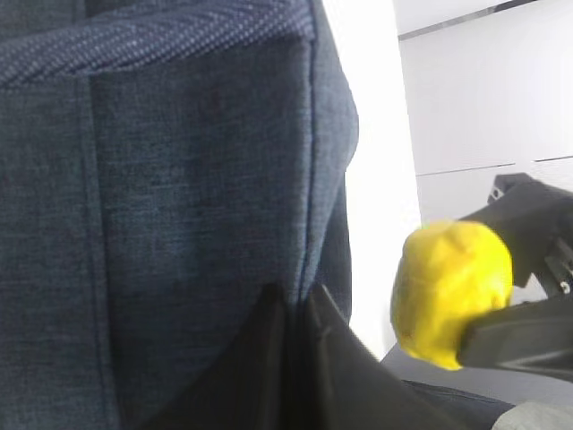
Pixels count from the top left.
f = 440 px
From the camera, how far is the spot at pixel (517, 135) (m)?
About 1.022m
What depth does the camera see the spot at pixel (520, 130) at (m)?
About 1.017m
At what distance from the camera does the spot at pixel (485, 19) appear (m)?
About 1.019m
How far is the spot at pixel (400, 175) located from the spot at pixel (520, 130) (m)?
About 0.451m
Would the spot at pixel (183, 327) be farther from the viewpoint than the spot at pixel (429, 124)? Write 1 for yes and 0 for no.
0
